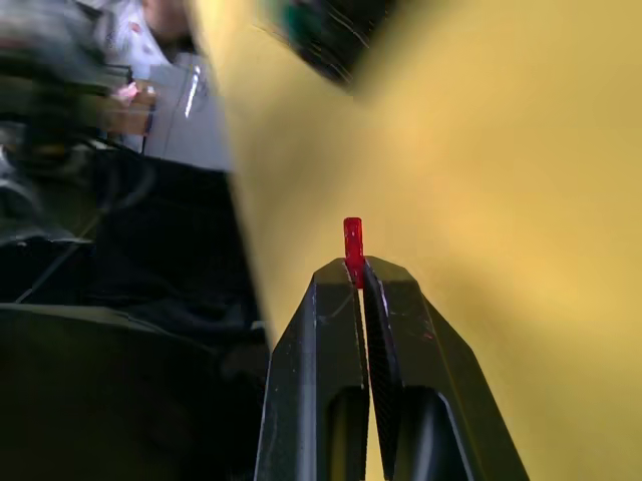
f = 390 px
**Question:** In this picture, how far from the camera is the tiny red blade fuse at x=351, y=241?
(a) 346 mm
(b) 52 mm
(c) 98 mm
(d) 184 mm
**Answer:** (c)

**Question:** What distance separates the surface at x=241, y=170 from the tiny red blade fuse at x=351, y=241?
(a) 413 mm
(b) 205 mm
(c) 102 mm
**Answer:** (b)

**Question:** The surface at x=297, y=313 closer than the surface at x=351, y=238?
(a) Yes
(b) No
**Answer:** (a)

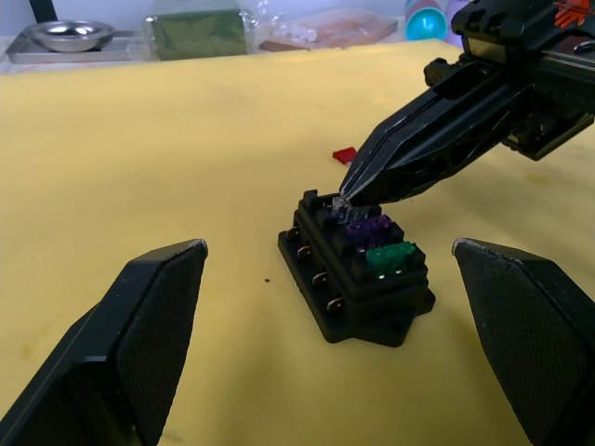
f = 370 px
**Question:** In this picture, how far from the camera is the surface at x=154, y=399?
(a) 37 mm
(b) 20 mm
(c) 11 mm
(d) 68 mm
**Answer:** (d)

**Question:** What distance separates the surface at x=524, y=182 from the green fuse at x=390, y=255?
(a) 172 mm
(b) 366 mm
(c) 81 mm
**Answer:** (a)

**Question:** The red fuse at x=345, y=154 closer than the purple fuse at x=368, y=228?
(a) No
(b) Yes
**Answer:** (a)

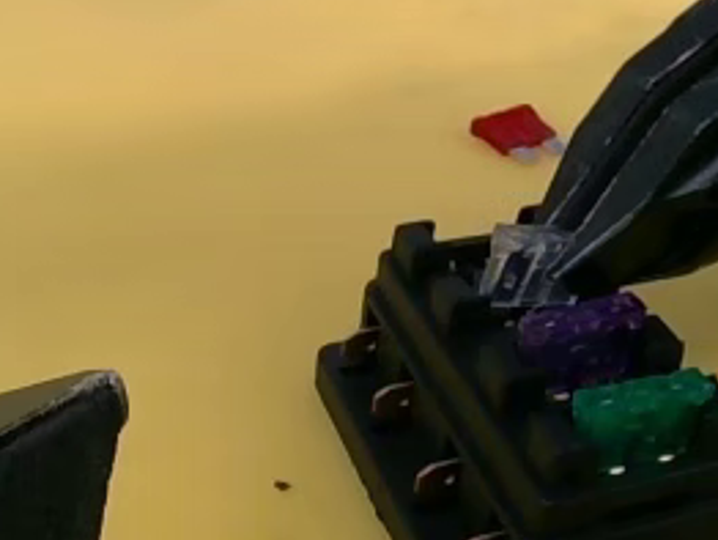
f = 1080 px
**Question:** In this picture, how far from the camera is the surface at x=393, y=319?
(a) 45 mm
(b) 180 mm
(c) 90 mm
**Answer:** (b)

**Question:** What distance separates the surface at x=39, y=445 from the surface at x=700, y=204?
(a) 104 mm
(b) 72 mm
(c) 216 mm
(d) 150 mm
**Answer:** (a)

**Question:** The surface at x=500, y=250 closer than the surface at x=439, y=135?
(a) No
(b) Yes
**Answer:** (b)

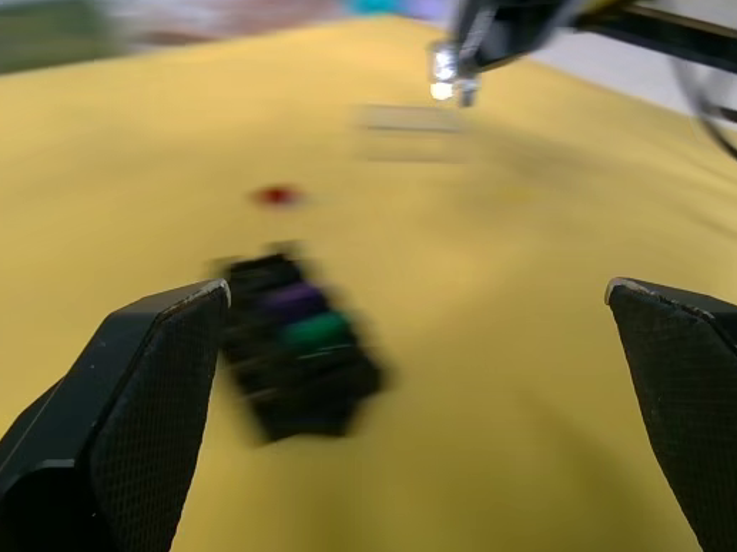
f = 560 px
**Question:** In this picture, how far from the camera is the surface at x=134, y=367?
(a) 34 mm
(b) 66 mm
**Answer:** (b)

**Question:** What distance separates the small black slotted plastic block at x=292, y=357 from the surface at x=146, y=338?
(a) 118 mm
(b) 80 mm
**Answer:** (a)

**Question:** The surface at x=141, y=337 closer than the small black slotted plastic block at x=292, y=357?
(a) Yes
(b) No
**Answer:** (a)

